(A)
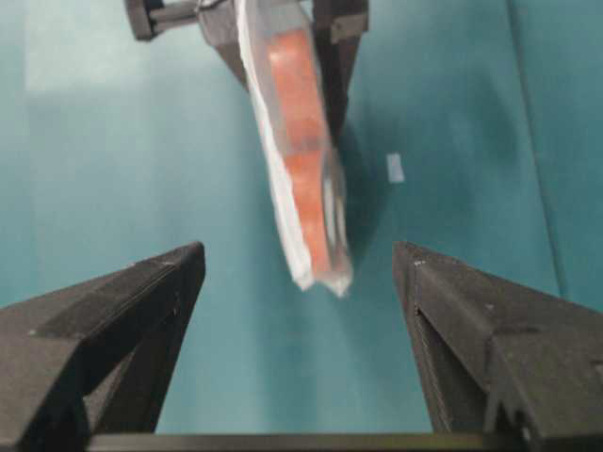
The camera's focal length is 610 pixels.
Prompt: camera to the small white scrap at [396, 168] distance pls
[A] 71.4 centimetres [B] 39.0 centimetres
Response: [B] 39.0 centimetres

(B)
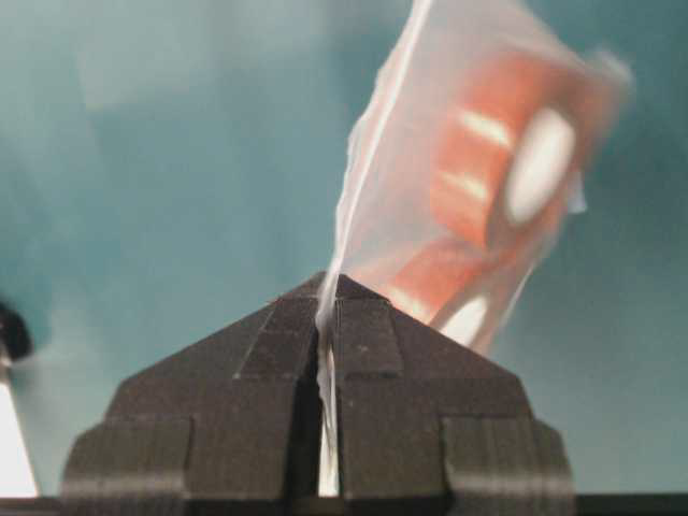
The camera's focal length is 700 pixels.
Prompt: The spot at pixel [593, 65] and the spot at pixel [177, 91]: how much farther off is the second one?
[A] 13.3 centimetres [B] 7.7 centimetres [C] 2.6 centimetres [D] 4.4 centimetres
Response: [B] 7.7 centimetres

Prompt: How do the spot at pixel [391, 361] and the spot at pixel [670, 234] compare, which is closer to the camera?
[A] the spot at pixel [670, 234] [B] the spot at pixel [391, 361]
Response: [B] the spot at pixel [391, 361]

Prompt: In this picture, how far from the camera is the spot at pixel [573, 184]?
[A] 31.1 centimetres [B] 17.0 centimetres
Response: [A] 31.1 centimetres

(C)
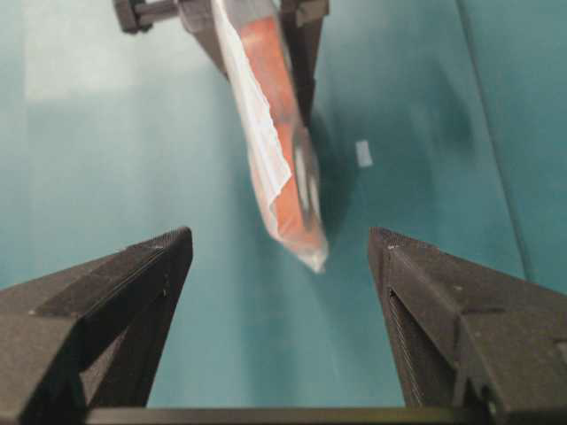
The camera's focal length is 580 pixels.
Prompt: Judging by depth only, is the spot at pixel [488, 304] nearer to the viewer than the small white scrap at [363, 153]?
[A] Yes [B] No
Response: [A] Yes

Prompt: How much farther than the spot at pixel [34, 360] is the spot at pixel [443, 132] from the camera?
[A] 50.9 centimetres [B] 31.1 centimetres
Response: [B] 31.1 centimetres

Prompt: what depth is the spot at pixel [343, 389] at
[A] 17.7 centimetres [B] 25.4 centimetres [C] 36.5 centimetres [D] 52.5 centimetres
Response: [C] 36.5 centimetres

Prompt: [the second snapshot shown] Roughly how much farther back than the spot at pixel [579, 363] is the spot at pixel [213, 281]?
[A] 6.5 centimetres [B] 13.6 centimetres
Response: [A] 6.5 centimetres

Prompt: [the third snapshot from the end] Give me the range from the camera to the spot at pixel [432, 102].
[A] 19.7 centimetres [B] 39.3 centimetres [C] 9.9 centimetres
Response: [B] 39.3 centimetres

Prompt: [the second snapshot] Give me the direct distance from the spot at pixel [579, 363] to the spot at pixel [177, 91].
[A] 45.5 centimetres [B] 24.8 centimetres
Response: [B] 24.8 centimetres

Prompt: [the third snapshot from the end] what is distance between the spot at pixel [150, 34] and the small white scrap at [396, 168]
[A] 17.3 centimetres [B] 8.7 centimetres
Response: [A] 17.3 centimetres

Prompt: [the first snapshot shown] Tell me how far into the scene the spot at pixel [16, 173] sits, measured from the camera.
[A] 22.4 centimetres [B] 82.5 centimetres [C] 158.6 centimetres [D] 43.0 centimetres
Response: [D] 43.0 centimetres

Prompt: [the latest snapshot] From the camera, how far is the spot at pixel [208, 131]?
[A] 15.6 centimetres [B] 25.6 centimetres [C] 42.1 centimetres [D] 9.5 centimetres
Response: [C] 42.1 centimetres

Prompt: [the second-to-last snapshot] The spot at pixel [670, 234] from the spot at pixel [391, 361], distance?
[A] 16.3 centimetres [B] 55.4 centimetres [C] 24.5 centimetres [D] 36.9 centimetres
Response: [C] 24.5 centimetres

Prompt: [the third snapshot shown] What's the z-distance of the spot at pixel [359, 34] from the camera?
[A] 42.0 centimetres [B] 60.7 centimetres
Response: [A] 42.0 centimetres

